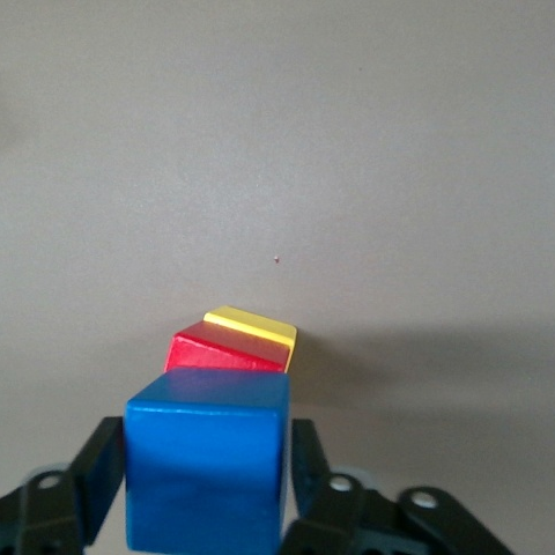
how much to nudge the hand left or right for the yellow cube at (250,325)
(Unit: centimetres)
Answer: right by 1.7 cm
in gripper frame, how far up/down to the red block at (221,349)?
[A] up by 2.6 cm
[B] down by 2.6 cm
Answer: [A]
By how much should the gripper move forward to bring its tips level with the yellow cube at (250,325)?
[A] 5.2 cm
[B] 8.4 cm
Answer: [B]
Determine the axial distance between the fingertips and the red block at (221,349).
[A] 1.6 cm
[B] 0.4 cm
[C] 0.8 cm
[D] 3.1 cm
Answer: [D]
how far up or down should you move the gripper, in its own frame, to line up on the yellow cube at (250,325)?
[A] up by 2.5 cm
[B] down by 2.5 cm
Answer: [A]
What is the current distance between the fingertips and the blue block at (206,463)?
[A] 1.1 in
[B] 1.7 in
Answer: [A]
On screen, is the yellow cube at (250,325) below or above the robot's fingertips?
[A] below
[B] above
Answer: [B]
